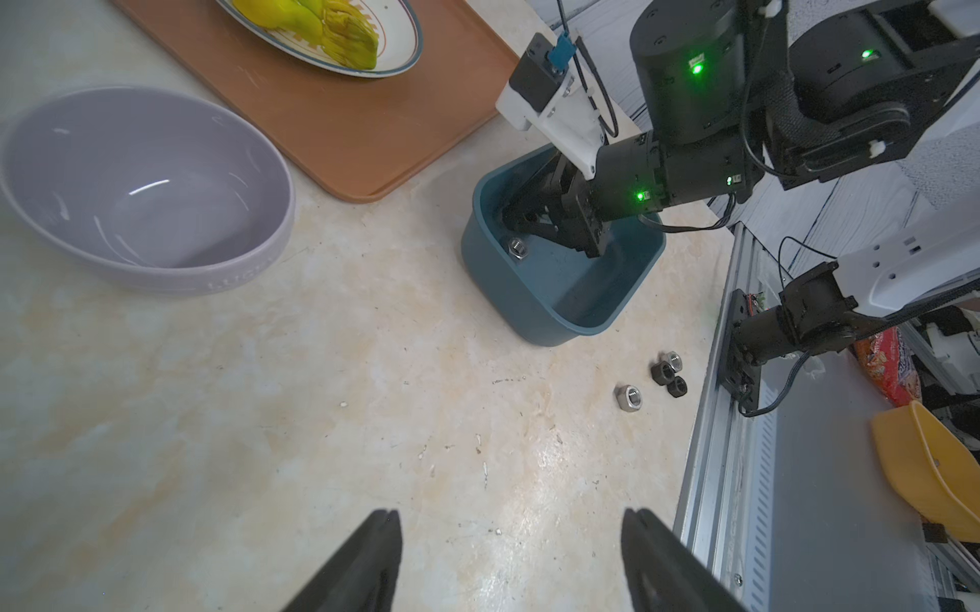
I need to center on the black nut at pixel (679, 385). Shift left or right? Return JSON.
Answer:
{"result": "right"}
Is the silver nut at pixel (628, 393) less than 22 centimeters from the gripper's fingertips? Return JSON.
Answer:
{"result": false}
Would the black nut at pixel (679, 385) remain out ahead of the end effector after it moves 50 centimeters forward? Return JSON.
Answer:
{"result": false}
